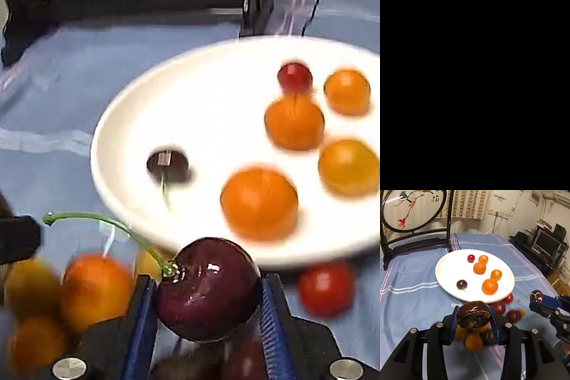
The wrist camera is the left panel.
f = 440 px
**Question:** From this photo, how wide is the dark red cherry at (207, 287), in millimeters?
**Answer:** Roughly 29 mm.

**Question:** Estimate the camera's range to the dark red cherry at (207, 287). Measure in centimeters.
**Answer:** Roughly 11 cm.

